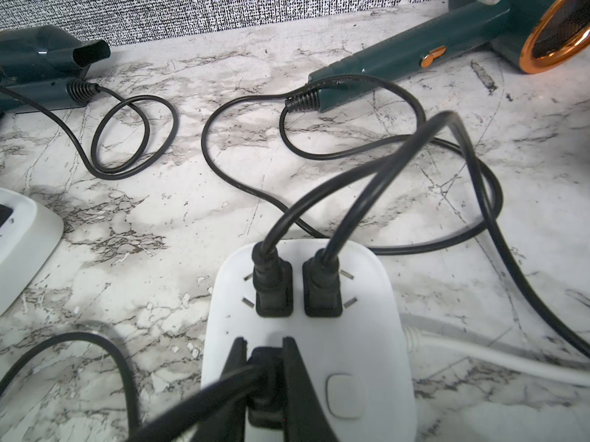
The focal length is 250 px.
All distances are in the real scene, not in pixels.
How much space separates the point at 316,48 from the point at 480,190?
225mm

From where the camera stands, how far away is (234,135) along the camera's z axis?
0.233 m

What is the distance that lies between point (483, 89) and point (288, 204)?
0.636 feet

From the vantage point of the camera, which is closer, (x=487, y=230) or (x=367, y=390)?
(x=367, y=390)

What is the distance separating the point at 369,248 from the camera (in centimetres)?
16.8

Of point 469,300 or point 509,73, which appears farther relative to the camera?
point 509,73

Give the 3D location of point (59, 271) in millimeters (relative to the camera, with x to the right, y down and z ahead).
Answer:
(-191, 38, 181)

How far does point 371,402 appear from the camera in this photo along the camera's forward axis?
0.345ft

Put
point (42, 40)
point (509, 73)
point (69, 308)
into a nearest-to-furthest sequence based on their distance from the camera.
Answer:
point (69, 308) < point (509, 73) < point (42, 40)

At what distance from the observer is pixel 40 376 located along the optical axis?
0.148m

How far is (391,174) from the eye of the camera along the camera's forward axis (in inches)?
3.20

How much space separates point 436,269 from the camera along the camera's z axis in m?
0.163

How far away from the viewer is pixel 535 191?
0.597 ft

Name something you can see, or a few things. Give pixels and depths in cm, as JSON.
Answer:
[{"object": "white power strip", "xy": [375, 344], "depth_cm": 11.4}, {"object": "green blow dryer", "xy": [401, 59], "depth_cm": 22.2}]

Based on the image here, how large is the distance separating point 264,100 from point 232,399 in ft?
0.813

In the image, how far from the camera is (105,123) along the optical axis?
0.253 meters

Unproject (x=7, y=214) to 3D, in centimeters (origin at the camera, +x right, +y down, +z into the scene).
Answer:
(-23.1, -0.5, 17.4)

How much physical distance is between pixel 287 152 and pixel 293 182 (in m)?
0.031
